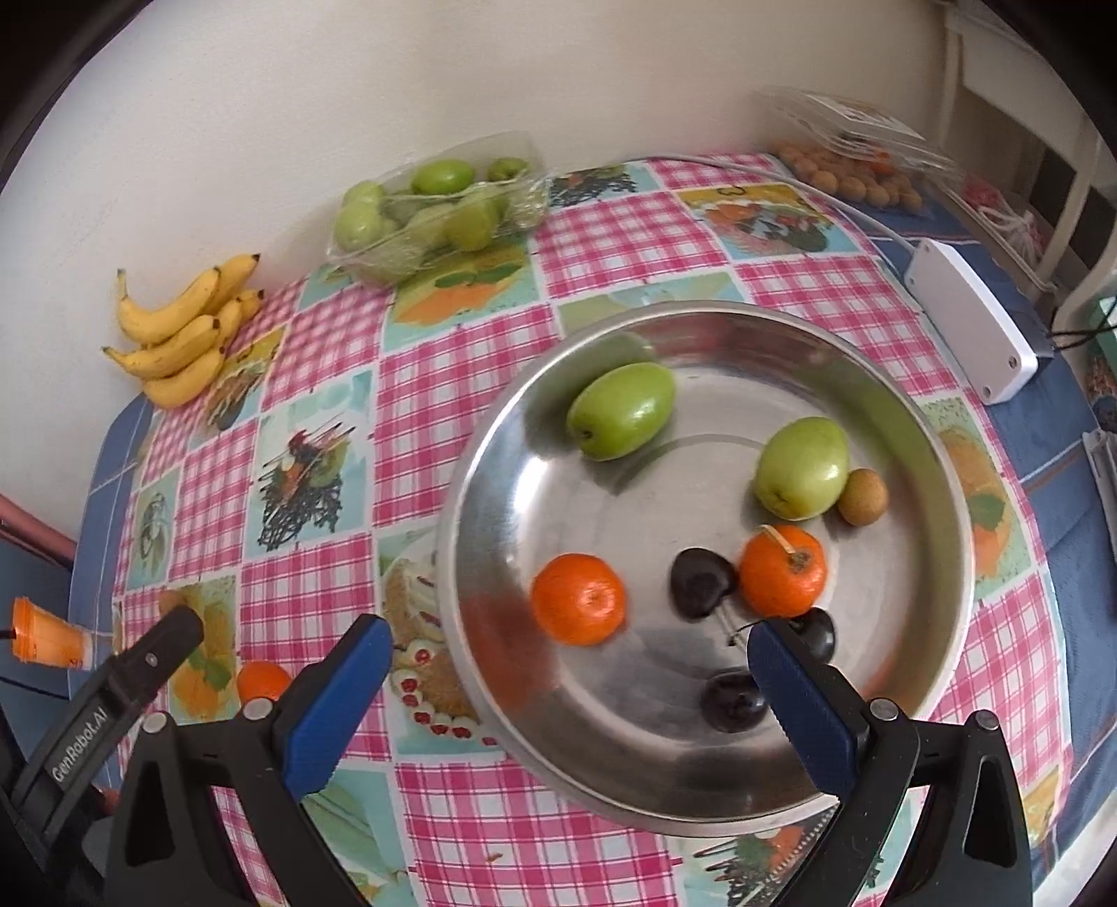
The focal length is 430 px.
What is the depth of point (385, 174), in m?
0.279
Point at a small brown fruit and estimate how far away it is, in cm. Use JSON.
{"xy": [863, 501], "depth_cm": 15.5}
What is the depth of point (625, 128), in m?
0.299
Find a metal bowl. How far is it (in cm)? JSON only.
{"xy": [607, 722], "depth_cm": 16.0}
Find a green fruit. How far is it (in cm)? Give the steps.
Position in the image: (622, 411)
Edge pixels: (574, 440), (673, 378)
Size in the image = √((673 − 574)² + (440 − 378)²) = 117 px
Real size ≈ 5.4 cm
Distance from the camera = focal length × real size ÷ size in the image = 430 × 5.4 ÷ 117 = 19.8 cm
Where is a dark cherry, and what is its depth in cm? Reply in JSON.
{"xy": [704, 578], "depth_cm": 15.8}
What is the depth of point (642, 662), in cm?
16.9
